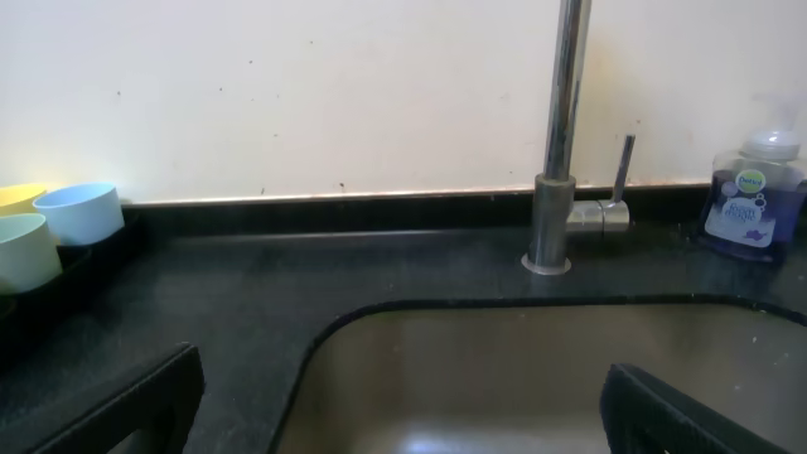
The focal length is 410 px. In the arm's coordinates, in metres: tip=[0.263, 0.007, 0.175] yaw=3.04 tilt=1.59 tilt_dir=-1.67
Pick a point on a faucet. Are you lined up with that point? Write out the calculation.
Faucet: at (563, 139)
Spot straight below the gripper: below the image
Offset right in the image ≈ 0.137 m
Offset up in the image ≈ 0.301 m
Image right, in the arm's axes = (cos(yaw), sin(yaw)) = (cos(3.04), sin(3.04)) = (-0.995, 0.101)
Image up, in the arm's axes = (-sin(yaw), cos(yaw)) = (-0.101, -0.995)
Move = offset right × image right + offset up × image up = 0.137 × (-0.995, 0.101) + 0.301 × (-0.101, -0.995) = (-0.167, -0.286) m
Goal = tip + move = (0.263, 0.007) + (-0.167, -0.286) = (0.096, -0.279) m
Distance to move = √((-0.167)² + (-0.286)²) = 0.331 m
Lined up (within 0.02 m)? 0.331 ≥ 0.02, so no
